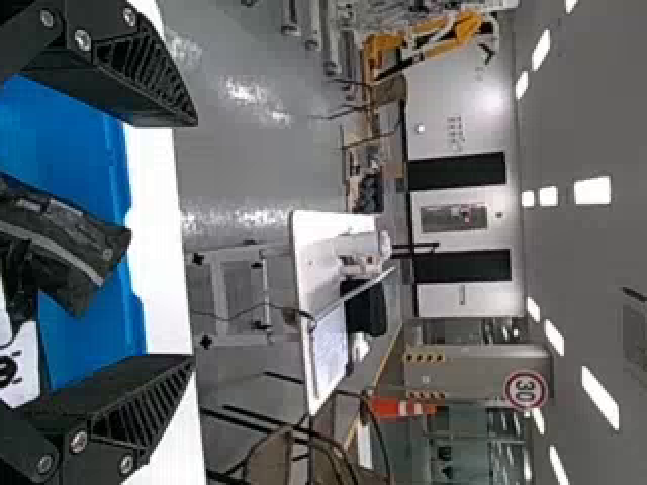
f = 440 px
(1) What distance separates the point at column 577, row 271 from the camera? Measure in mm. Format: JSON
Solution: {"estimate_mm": 5296}
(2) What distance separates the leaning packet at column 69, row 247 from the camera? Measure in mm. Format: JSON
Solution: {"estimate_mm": 381}
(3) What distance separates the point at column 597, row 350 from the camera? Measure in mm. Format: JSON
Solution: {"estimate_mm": 4746}
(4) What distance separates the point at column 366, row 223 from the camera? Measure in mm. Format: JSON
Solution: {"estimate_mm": 2215}
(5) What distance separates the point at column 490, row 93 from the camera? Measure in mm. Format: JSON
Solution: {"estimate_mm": 8131}
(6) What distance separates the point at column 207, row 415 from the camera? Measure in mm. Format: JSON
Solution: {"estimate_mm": 1989}
